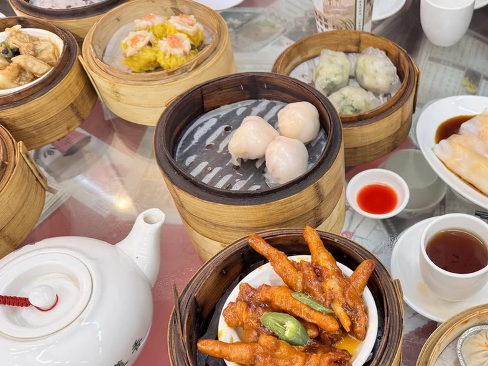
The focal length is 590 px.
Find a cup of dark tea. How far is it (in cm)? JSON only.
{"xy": [457, 256], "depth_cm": 55.2}
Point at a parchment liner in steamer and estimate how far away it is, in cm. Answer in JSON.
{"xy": [217, 156], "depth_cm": 57.0}
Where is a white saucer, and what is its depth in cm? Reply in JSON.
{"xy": [430, 300], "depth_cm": 56.1}
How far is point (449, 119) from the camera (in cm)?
69.4
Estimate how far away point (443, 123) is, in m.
0.690
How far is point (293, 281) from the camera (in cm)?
44.9
